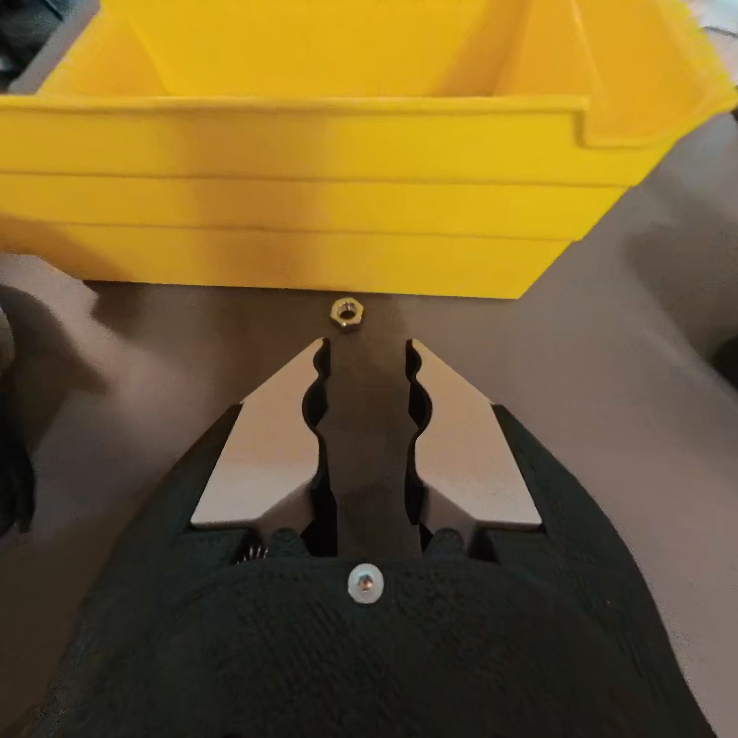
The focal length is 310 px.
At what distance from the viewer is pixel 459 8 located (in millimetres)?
201

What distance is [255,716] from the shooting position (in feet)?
0.125

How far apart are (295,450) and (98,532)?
0.129 metres

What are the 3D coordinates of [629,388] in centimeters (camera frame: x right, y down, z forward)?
(13.1, 1.0, 15.6)

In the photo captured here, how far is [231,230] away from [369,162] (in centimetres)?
7.0

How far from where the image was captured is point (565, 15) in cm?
14.6

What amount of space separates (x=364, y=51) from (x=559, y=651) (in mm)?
325

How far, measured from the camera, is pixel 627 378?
15.7 centimetres

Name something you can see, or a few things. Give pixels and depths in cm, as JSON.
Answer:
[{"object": "small brass-coloured hex nut", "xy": [346, 313], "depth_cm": 17.7}, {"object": "yellow bin", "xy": [319, 191], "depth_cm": 11.1}]

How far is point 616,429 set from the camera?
148 millimetres

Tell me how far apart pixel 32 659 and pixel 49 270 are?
0.668ft

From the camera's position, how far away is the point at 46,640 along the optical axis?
0.124 m

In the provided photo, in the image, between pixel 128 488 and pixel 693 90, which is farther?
pixel 128 488

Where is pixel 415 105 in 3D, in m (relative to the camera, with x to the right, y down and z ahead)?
(0.012, -0.069, 0.081)

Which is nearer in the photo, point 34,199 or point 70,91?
point 34,199

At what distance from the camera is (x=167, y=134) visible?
9.4cm

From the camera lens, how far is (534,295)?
0.178 metres

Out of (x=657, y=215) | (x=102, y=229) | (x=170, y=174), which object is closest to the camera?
(x=170, y=174)
